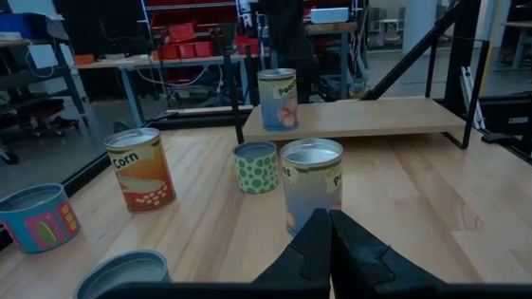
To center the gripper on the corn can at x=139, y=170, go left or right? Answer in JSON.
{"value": "left"}
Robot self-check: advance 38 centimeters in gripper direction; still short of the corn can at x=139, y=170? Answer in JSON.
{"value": false}
